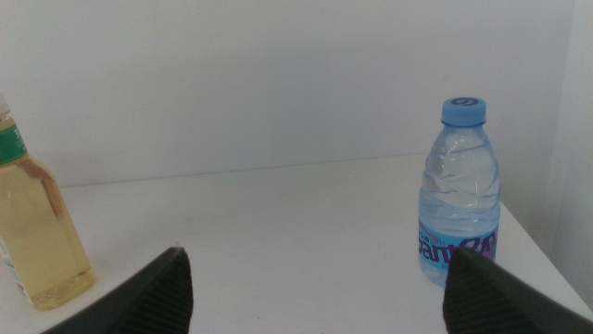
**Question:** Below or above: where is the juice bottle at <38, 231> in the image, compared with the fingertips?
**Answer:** above

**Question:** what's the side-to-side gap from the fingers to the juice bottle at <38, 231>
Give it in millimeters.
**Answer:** 242 mm left

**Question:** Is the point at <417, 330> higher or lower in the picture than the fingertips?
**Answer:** lower

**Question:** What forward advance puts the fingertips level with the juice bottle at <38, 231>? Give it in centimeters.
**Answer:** 23.8 cm

